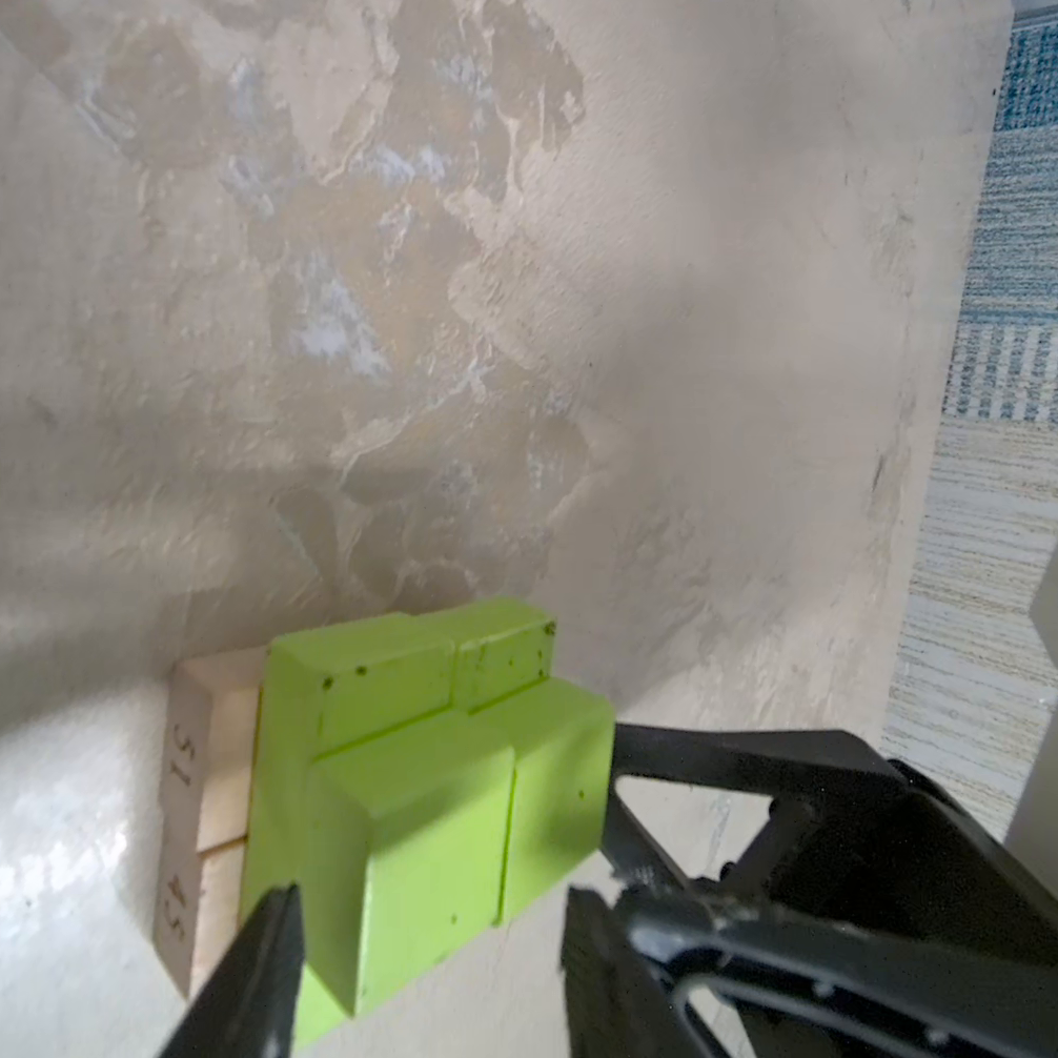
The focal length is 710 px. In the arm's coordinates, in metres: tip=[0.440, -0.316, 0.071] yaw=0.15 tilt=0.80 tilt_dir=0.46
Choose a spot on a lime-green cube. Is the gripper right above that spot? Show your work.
Lime-green cube: at (554, 720)
Going straight down, the gripper lands at: (396, 842)
Gap right in the picture ≈ 0.040 m
Gap up in the picture ≈ -0.001 m
Picture right, in the arm's axes = (cos(yaw), sin(yaw)) = (cos(0.15), sin(0.15)) = (0.989, 0.149)
Picture up, in the arm's axes = (-sin(yaw), cos(yaw)) = (-0.149, 0.989)
Move = gap right × picture right + gap up × picture up = 0.040 × (0.989, 0.149) + (-0.001) × (-0.149, 0.989) = (0.040, 0.005) m
New position = tip + move = (0.440, -0.316) + (0.040, 0.005) = (0.480, -0.311) m
Distance to move = √(0.040² + 0.005²) = 0.040 m
Lined up (within 0.02 m)? 0.040 ≥ 0.02, so no
